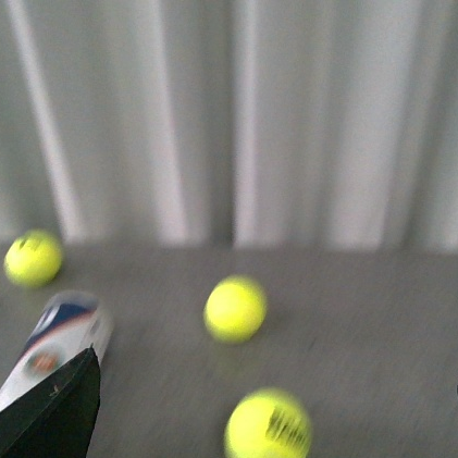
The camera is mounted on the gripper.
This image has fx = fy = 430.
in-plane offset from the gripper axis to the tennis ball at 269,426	0.6 inches right / 7.9 inches down
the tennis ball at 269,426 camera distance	13.0 inches
